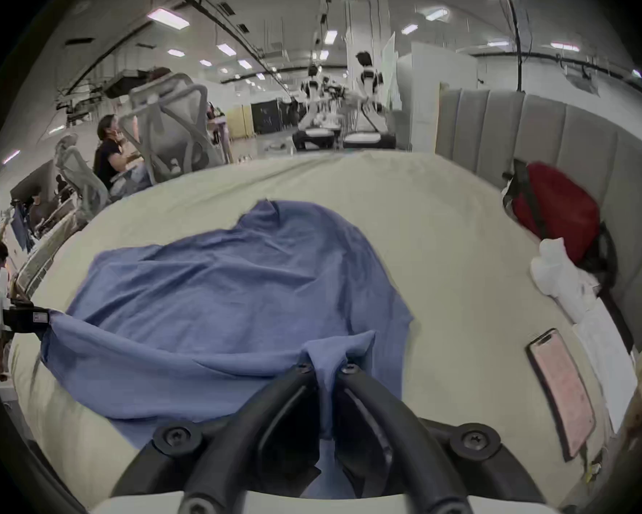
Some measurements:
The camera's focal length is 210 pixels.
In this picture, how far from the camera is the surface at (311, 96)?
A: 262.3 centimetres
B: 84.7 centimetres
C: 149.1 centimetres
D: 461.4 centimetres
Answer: A
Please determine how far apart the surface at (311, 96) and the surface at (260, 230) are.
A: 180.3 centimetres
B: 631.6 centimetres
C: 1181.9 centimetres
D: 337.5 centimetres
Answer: D
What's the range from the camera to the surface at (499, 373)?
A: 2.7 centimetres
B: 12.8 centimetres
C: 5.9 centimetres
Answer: B
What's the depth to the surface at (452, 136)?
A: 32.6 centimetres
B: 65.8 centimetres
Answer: B
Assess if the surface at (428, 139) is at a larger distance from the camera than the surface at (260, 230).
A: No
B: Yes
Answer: B
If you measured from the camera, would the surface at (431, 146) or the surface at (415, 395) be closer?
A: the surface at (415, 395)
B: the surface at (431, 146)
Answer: A
